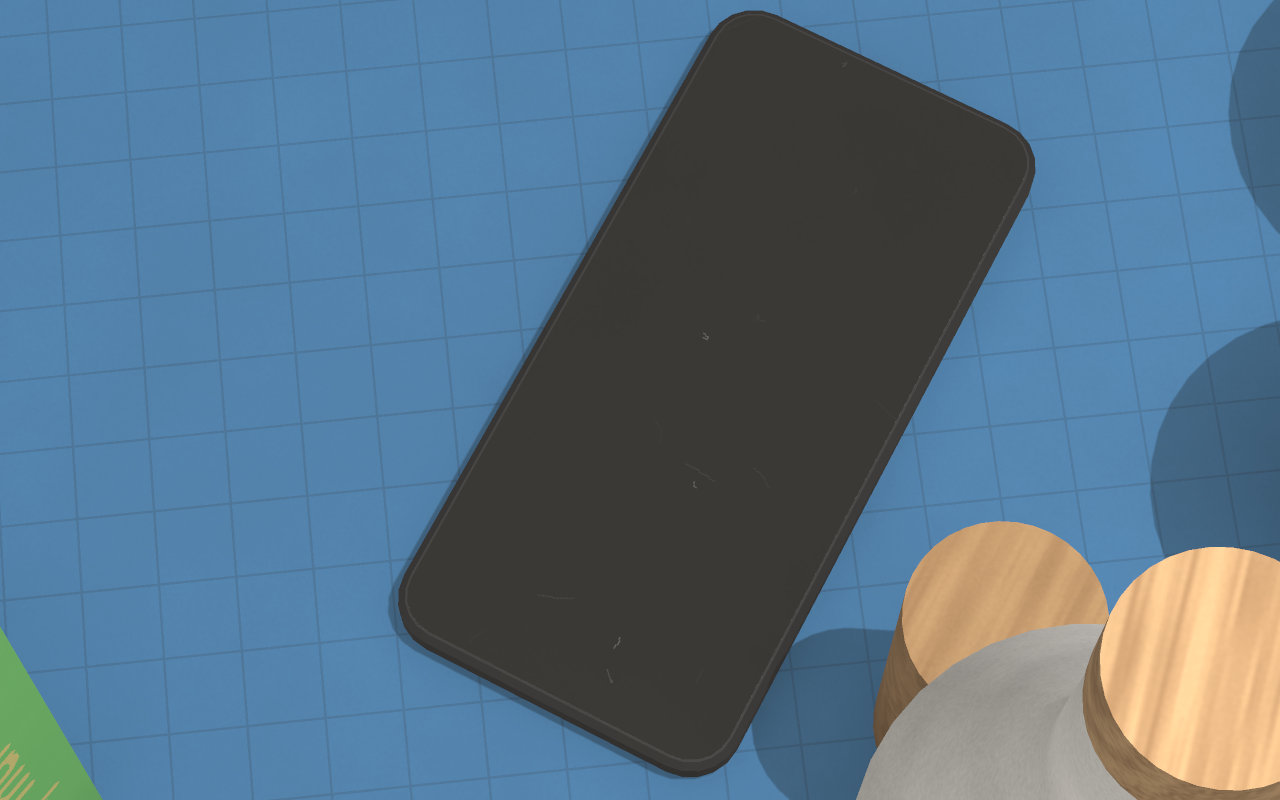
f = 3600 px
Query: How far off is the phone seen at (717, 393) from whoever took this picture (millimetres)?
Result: It's roughly 750 millimetres from the lens.
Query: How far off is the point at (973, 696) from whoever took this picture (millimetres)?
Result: It's roughly 525 millimetres from the lens.
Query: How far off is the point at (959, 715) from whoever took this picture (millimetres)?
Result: It's roughly 523 millimetres from the lens.
